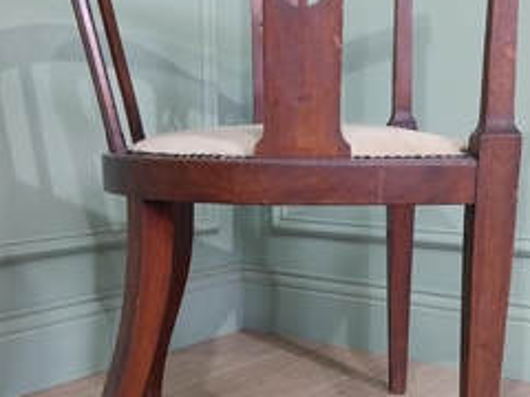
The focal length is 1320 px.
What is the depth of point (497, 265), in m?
1.51
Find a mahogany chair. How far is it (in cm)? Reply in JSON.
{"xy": [297, 102], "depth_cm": 146.2}
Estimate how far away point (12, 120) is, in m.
2.06
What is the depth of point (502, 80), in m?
1.48
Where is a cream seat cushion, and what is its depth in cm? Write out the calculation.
Location: (352, 133)
Edge pixels: (140, 142), (467, 142)
Size in pixels = 467 - 140 = 327 px
Physical size ~ 38.1 cm
Distance = focal length * physical size / size in pixels = 1320 * 38.1 / 327 = 153.8 cm
